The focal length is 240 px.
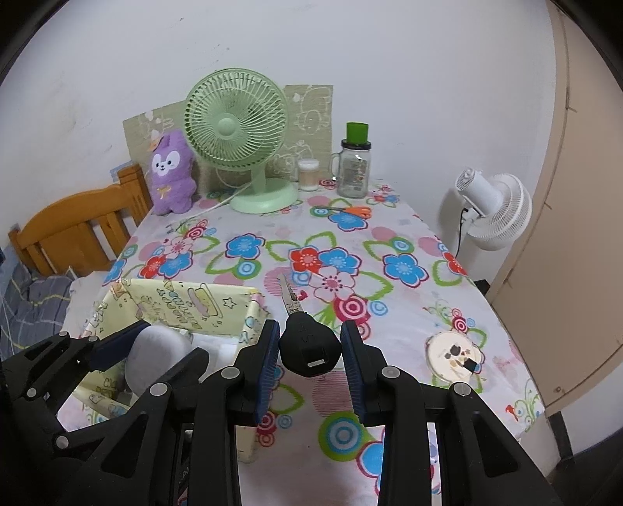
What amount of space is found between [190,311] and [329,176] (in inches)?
22.34

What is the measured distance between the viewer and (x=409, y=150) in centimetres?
64.0

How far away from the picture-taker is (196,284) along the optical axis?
227mm

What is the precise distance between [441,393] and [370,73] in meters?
0.706

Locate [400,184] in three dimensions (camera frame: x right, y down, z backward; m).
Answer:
(0.300, -0.272, -0.720)

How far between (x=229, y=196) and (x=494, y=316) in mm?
659

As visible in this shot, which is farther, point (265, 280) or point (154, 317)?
point (265, 280)

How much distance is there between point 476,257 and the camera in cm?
103.0

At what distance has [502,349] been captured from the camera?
0.251 m

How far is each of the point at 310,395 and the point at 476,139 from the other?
3.027ft

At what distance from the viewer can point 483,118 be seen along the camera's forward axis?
1.813 ft

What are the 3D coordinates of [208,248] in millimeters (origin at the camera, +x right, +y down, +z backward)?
(-195, -35, -434)

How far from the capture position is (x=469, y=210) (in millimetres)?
637

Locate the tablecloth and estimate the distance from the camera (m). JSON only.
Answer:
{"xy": [389, 249], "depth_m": 0.421}

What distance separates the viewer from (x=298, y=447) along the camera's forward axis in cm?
19.0

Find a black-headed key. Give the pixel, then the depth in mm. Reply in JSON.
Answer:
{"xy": [310, 346], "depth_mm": 111}

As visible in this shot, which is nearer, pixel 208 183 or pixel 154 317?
pixel 154 317

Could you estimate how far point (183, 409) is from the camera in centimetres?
6.2

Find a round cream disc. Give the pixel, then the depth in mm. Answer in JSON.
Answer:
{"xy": [454, 352], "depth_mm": 252}

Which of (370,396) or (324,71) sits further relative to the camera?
(324,71)
